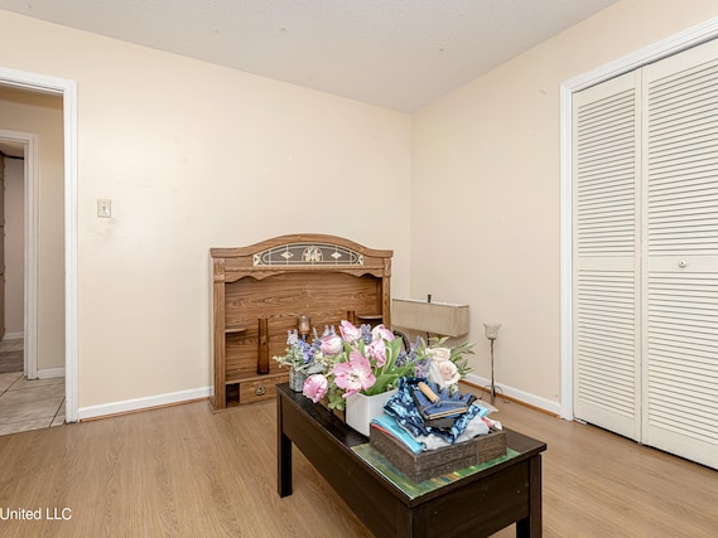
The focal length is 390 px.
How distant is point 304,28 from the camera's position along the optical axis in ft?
8.29

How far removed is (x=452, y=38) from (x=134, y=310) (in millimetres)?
2863

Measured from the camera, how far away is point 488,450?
3.59 ft

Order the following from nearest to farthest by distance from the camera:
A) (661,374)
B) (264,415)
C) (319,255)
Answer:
(661,374)
(264,415)
(319,255)

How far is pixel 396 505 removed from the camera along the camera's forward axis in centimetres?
100

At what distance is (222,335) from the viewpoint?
9.11 feet

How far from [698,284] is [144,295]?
11.0 ft

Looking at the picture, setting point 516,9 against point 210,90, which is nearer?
point 516,9

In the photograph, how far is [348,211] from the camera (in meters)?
3.65

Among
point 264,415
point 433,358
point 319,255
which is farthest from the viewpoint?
point 319,255

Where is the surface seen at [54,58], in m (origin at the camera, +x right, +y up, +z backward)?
(-1.92, 1.33, -2.53)

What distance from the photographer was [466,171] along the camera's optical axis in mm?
3303

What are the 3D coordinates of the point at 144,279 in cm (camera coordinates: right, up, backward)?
(-151, -7, -281)

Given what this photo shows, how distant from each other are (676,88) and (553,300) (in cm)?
135

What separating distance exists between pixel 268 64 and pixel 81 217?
1701 mm

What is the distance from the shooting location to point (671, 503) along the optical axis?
165cm

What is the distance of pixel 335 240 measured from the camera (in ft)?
10.6

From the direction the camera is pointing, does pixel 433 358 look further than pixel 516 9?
No

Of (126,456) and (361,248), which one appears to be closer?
(126,456)

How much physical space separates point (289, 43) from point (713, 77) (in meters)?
2.43

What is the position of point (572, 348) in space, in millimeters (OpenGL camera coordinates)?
(1399, -520, -2550)

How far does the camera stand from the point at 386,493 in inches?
41.4

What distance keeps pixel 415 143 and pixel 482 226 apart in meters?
1.28
